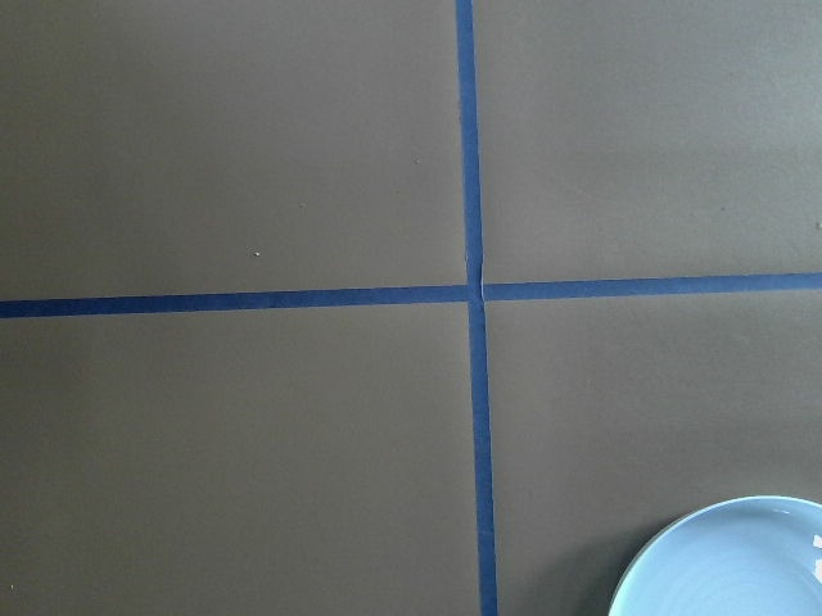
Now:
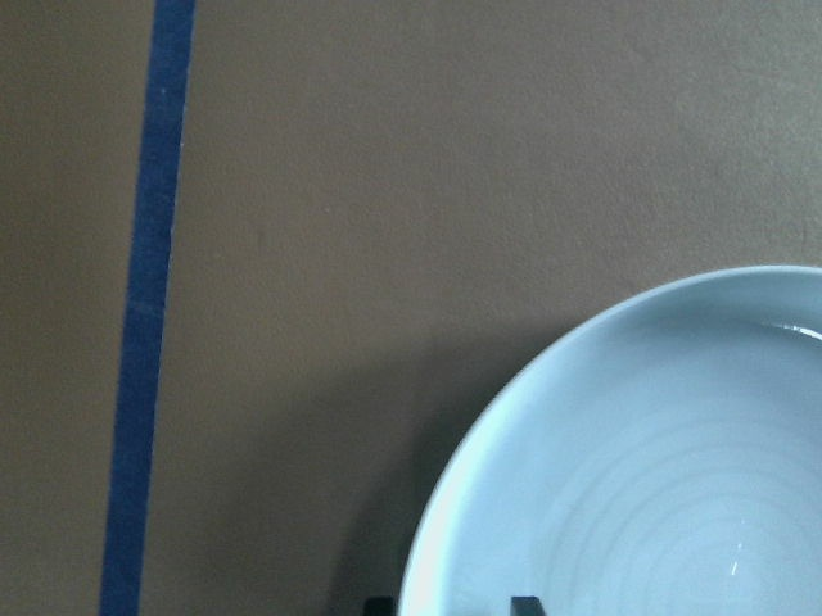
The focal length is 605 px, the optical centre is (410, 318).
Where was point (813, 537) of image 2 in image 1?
[811, 600]
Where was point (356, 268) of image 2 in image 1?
[574, 501]
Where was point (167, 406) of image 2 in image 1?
[500, 574]
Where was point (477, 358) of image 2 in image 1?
[634, 534]
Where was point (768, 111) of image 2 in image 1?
[753, 398]
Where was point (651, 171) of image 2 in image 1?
[702, 435]
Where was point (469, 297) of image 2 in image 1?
[626, 506]
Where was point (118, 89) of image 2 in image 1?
[462, 440]
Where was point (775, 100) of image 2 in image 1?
[756, 393]
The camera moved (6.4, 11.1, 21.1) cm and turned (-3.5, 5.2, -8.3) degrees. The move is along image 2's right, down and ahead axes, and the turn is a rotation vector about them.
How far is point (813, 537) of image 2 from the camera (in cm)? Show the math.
In image 1: (811, 600)
Lens distortion: small
With the camera's turn undone = (811, 600) rotated by (3.5, -5.2, 8.3) degrees = (689, 590)
Parallax in x = 689 - 813 = -124 px
Pixels from centre = 689 - 410 = 279 px
Depth = (focal length × move right - pixels from centre × move ahead) / parallax = (605 × 6.4 - 279 × 21.1) / (-124) = (3872 - 5886.9) / (-124) = -2014.9 / (-124) = 16.2 cm
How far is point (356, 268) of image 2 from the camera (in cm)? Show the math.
In image 1: (574, 501)
Lens distortion: small
With the camera's turn undone = (574, 501) rotated by (3.5, -5.2, 8.3) degrees = (490, 476)
Parallax in y = 476 - 268 = 208 px
Pixels from centre = 476 - 318 = 158 px
Depth = (focal length × move down - pixels from centre × move ahead) / parallax = (605 × 11.1 - 158 × 21.1) / 208 = (6715.5 - 3333.8) / 208 = 3381.7 / 208 = 16.3 cm
